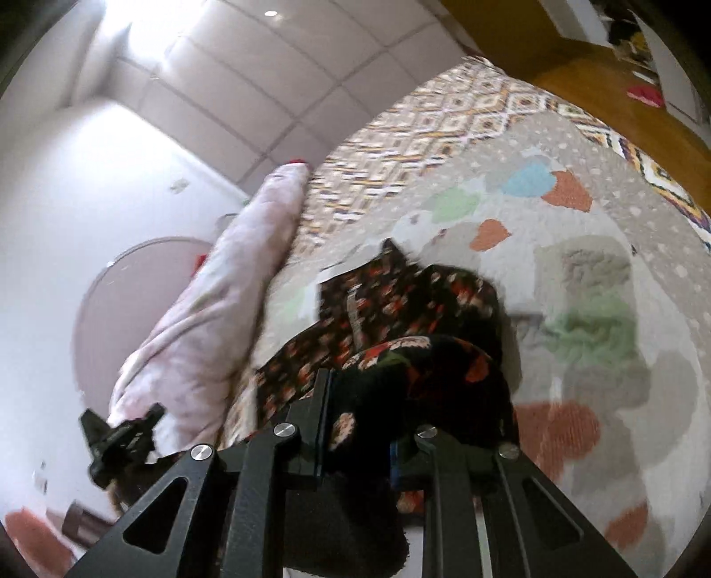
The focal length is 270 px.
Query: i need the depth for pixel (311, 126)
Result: 162.3 cm
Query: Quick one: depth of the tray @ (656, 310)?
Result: I can't see the tray here.
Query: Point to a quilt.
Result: (578, 276)
